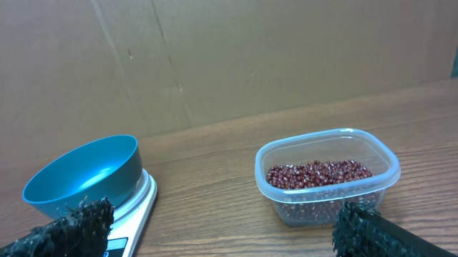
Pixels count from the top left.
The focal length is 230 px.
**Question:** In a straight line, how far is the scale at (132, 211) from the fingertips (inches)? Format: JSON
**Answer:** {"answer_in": 12.2}

